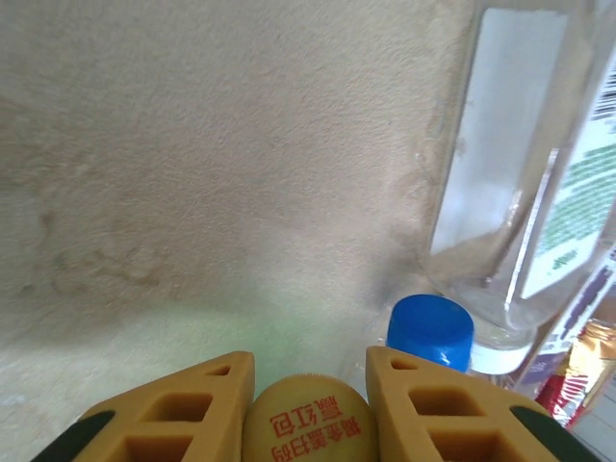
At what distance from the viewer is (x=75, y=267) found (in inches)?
3.26

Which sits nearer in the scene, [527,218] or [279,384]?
[279,384]

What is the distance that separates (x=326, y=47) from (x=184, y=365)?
9.8cm

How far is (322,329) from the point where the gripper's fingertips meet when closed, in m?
0.051

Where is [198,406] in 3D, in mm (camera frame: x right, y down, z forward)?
(-20, 34, 72)

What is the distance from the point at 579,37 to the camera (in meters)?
0.156

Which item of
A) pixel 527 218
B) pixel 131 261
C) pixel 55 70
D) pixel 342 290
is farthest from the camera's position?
pixel 342 290

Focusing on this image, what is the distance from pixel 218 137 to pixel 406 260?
99 mm

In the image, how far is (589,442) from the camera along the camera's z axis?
54.3 centimetres

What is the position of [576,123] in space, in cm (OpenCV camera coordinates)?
(7.3, -2.8, 10.0)

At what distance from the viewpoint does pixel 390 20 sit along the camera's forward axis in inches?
3.96

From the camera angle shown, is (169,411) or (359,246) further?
(359,246)

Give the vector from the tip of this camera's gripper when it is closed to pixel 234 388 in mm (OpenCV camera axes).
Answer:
(-14, -4, -23)

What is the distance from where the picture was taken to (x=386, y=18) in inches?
3.93

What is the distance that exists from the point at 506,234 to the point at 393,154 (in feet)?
0.358

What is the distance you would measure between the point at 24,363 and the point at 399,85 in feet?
0.401

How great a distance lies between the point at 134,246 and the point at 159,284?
0.013 m

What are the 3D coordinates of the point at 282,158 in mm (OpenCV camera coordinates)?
(-6, -19, 100)

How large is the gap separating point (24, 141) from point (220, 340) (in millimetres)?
75

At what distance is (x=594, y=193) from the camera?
129 mm

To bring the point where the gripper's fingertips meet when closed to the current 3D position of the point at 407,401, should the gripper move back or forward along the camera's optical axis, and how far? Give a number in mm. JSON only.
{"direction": "back", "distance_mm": 28}

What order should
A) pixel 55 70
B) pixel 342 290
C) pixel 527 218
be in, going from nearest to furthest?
pixel 55 70
pixel 527 218
pixel 342 290

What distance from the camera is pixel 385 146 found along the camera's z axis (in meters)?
0.120

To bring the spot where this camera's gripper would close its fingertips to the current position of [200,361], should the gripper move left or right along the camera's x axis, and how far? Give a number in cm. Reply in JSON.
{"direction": "left", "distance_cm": 3.3}

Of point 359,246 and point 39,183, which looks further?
point 359,246

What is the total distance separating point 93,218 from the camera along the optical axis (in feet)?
0.264

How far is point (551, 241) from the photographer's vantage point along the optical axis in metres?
0.125
